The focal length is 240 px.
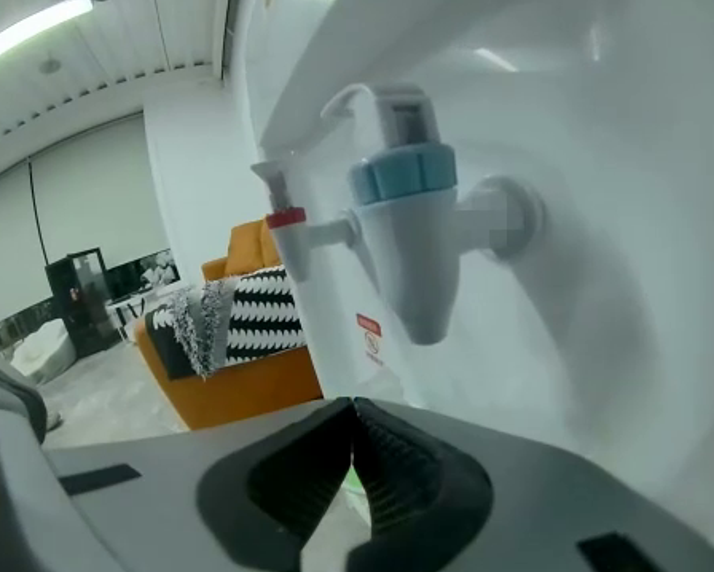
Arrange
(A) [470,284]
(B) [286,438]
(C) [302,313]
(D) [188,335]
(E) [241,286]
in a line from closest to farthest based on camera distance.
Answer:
(B) [286,438]
(A) [470,284]
(C) [302,313]
(D) [188,335]
(E) [241,286]

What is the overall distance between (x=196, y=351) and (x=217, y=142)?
2.695 meters

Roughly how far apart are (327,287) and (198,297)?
44.6 centimetres

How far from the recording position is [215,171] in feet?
7.389

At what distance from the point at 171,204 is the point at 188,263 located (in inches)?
26.56

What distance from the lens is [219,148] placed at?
7.243 ft

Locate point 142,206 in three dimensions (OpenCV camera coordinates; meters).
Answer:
(-2.395, -0.875, 2.081)

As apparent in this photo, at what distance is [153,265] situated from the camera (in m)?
2.261

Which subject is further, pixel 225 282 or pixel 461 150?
pixel 225 282

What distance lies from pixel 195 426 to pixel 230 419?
11.3cm

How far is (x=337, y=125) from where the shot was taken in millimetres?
135

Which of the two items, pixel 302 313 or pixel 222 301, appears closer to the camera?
pixel 302 313

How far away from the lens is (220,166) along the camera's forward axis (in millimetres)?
2259

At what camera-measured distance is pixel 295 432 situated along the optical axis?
76mm

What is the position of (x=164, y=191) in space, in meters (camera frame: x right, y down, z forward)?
(-2.061, -0.997, 2.073)

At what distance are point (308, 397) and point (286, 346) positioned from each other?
0.695ft

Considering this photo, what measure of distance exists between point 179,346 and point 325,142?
556 mm

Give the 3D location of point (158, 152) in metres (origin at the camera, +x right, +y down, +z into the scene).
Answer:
(-2.129, -1.421, 1.932)

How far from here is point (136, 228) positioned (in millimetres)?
2099

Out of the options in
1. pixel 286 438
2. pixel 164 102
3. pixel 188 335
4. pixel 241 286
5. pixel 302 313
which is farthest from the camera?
pixel 164 102

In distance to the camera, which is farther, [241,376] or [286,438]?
[241,376]

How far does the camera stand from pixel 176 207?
216.5cm

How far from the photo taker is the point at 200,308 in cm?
48.8
